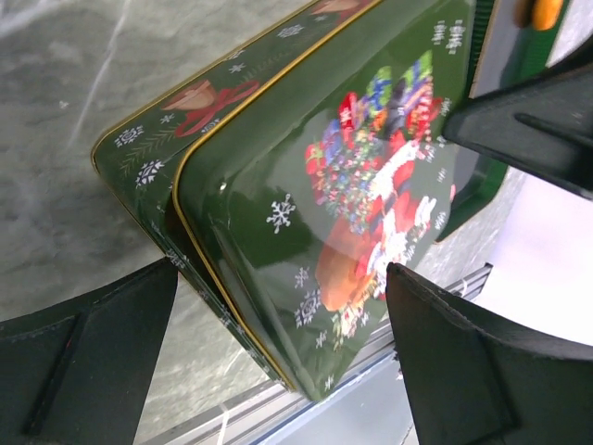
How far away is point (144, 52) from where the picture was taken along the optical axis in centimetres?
13.1

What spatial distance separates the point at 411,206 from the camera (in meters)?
0.197

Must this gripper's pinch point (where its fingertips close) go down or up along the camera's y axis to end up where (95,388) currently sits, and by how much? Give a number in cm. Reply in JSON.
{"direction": "down", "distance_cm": 2.4}

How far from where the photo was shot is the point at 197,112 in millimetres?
119

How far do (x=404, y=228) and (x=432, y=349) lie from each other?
0.358ft

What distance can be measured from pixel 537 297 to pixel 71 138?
0.841 meters

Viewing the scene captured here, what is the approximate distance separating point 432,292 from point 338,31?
0.098 meters

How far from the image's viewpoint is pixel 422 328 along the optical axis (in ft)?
0.347

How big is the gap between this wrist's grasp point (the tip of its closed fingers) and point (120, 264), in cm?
7.3

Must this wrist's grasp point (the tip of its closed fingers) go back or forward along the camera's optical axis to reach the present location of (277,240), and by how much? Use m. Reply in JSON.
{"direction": "back", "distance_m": 0.033}

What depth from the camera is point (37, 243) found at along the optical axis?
5.26 inches

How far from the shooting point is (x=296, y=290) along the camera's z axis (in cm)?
13.4

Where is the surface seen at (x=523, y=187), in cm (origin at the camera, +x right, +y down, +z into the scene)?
(42.5, -6.9, 67.0)

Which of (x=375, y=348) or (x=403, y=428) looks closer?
(x=375, y=348)

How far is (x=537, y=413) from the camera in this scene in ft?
0.192

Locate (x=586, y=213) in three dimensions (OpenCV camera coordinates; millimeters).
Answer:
(532, -20, 654)

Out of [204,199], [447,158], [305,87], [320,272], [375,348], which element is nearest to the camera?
[204,199]

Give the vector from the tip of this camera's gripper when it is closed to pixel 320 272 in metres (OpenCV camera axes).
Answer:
(0.016, 0.001, -0.005)

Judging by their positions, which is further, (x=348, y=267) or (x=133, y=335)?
(x=348, y=267)

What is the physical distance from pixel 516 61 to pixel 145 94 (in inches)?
15.76

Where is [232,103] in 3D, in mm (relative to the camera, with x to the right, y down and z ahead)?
(-20, -39, 116)

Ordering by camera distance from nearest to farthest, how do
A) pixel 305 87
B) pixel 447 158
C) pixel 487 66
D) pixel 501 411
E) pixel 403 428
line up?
pixel 501 411, pixel 305 87, pixel 447 158, pixel 487 66, pixel 403 428

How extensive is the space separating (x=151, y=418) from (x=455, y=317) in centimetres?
20.6

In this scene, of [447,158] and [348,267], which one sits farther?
[447,158]

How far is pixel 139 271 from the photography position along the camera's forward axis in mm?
124

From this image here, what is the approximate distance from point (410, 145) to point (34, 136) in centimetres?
15.1

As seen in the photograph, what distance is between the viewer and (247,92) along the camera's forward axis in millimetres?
118
